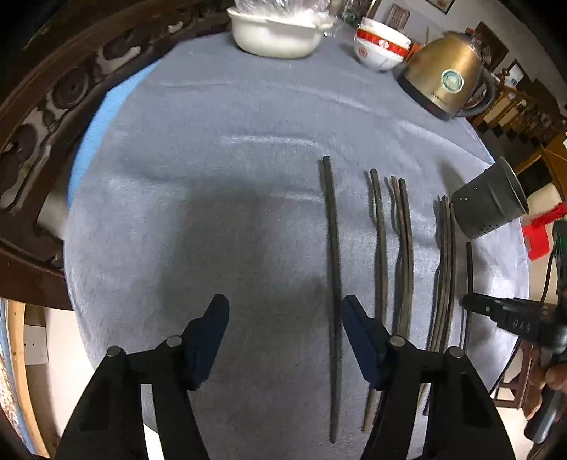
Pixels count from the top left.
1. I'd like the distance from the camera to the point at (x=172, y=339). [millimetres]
72
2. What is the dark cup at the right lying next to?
It is lying on its side next to several chopsticks.
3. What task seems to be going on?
Picking up chopsticks from a table
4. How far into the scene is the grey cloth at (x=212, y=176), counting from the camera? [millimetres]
164
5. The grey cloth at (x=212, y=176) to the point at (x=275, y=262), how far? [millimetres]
86
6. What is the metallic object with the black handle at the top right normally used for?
Boiling water
